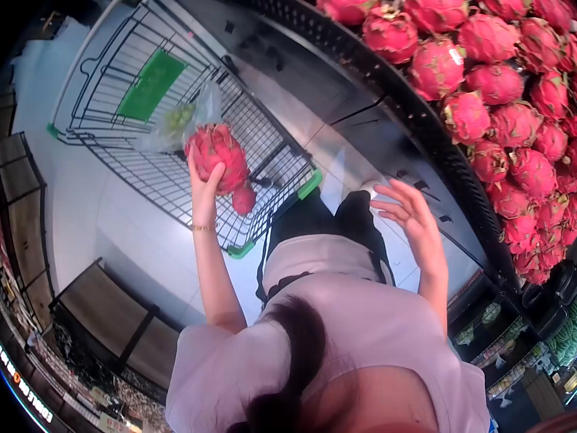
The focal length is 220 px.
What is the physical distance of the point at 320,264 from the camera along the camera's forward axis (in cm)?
38.8

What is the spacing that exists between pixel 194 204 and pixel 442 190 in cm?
63.2

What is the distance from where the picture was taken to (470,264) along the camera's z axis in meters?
1.174

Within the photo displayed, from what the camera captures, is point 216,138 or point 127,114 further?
point 127,114

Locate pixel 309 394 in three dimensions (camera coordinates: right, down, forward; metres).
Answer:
(0.013, 0.140, 0.134)

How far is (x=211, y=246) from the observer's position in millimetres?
376

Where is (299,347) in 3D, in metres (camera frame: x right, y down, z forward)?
(0.008, 0.109, 0.162)

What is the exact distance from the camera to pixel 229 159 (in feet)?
1.148

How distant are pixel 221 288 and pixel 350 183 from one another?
40.33 inches

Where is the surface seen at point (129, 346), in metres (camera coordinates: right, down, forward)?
(-1.216, 0.935, 1.117)

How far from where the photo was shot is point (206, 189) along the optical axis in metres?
0.355

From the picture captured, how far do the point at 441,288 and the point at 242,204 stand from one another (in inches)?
26.01

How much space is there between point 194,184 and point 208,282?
0.175 metres

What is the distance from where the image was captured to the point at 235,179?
0.374 metres

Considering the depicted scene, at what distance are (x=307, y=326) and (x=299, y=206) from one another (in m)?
0.561

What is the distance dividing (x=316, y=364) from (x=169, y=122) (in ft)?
2.830

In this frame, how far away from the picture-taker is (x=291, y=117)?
107.2 centimetres

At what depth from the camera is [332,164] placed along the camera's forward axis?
117.8 centimetres

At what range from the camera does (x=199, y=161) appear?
35.8 cm
